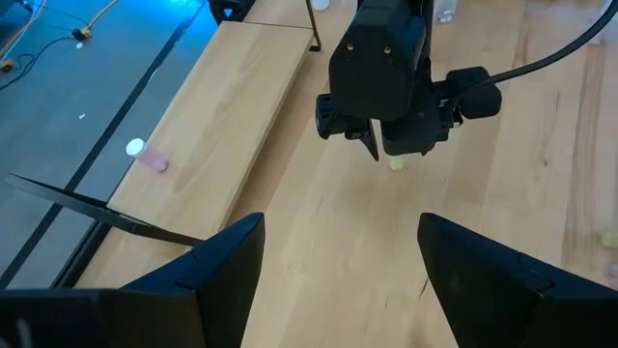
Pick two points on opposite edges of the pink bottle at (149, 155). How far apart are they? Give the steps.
Real size ~ 6.4 cm
Edge pixels: (129, 143), (167, 166)
Size in the image = sqrt((167 - 129)**2 + (166 - 143)**2) = 44 px
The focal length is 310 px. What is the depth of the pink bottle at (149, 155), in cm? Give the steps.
Distance from the camera = focal length * real size / size in the image = 310 * 6.4 / 44 = 45.1 cm
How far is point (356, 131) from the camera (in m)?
0.344
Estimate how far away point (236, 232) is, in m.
0.088
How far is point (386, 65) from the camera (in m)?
0.205
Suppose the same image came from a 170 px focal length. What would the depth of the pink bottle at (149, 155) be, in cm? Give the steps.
Distance from the camera = focal length * real size / size in the image = 170 * 6.4 / 44 = 24.7 cm
